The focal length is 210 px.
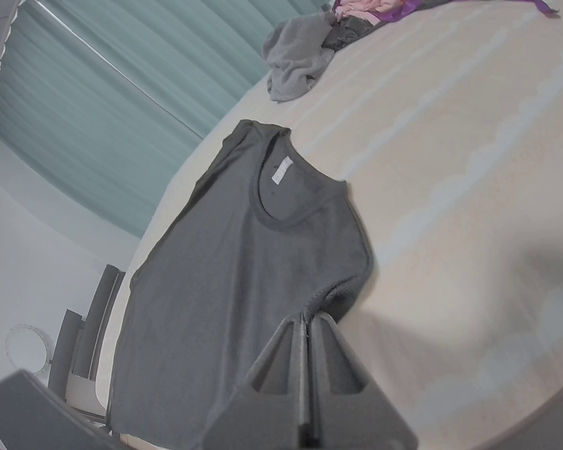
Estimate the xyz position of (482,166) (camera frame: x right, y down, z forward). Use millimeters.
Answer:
(107, -30, 77)

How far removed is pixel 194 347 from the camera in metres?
0.182

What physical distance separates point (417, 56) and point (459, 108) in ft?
0.397

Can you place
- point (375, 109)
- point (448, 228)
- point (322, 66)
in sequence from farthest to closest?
point (322, 66)
point (375, 109)
point (448, 228)

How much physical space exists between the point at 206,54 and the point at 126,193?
1604 millimetres

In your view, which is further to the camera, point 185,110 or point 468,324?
point 185,110

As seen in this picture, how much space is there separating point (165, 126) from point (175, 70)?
47.2cm

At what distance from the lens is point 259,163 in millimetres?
270

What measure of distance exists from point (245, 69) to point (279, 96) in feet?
4.177

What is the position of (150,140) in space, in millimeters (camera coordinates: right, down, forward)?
(-1164, -714, 1556)

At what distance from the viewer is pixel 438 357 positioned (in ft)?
0.205

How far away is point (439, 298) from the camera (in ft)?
0.240

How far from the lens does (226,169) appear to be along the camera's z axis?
0.388 m

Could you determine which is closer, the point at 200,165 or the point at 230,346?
the point at 230,346

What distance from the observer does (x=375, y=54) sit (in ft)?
0.730

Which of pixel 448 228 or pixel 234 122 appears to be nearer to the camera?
pixel 448 228

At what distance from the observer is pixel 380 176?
0.128 meters

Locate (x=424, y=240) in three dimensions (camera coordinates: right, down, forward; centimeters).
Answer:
(7.2, 0.9, 8.9)

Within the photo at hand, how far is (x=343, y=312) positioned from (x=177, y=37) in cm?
179.5

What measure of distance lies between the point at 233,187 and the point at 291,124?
0.130 meters

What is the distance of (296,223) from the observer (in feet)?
0.526

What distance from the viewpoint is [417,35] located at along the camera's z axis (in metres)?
0.171

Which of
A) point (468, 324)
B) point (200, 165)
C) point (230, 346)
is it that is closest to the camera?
point (468, 324)
